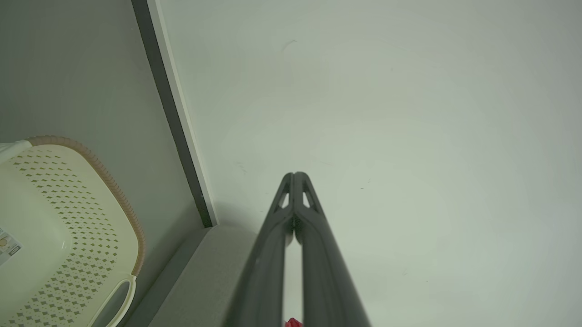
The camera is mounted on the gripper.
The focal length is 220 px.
For this photo, is the point at [120, 30] or the point at [73, 91] closer to the camera? The point at [73, 91]
Can you estimate how far the point at [54, 249] is from the basket at pixel [68, 227]? Roughly is fine. 42 mm
what is distance between the point at [55, 27] and the point at [198, 29]
Roughly is fine. 232 mm
From the point at [73, 91], how far is the point at [120, 30]? Roughly is fine. 171 mm
What's the distance from my viewpoint to the basket at pixel [68, 227]? Roughly is fine. 355 mm
I'm trying to tell which is farther from the camera, the point at [54, 249] or the point at [198, 29]. The point at [198, 29]
